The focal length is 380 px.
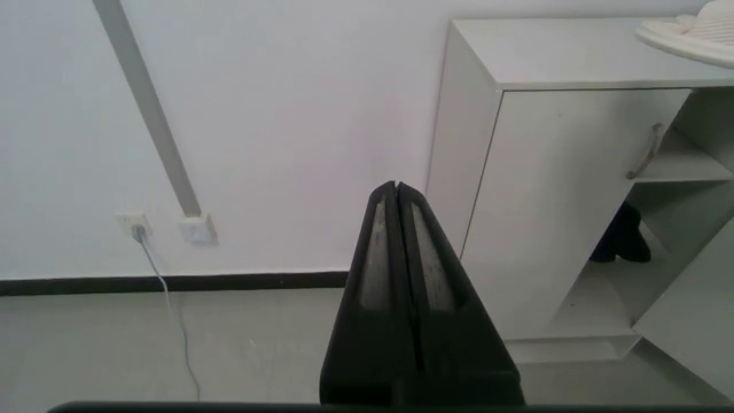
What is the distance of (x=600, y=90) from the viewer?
17.95 inches

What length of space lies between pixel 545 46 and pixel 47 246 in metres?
1.278

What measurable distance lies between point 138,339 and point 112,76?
746 mm

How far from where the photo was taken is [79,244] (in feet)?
3.381

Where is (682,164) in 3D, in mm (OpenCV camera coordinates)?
(582, -83, 689)

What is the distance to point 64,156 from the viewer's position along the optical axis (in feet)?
2.721

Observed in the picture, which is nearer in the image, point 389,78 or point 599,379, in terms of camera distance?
point 389,78

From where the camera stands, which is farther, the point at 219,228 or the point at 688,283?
the point at 219,228

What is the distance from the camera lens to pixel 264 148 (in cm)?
83.5

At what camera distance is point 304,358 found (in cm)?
104.4

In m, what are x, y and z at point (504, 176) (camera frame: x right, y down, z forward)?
(0.195, -0.048, 0.533)

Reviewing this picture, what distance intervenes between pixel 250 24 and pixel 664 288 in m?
1.039

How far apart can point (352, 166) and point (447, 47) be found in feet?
1.080

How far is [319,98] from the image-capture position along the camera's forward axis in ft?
2.497

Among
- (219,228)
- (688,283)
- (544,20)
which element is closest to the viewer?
(544,20)

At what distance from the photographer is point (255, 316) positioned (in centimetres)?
112.2

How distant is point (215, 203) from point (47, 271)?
61.7 cm

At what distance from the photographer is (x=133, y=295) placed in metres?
1.162

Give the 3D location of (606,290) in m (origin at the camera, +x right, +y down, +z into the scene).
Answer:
(0.660, 0.222, 1.031)

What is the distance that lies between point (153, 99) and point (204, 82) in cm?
11.2

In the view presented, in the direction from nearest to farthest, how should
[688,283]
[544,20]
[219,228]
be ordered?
1. [544,20]
2. [688,283]
3. [219,228]

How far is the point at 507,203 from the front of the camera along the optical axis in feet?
1.881

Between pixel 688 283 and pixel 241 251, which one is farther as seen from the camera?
pixel 241 251
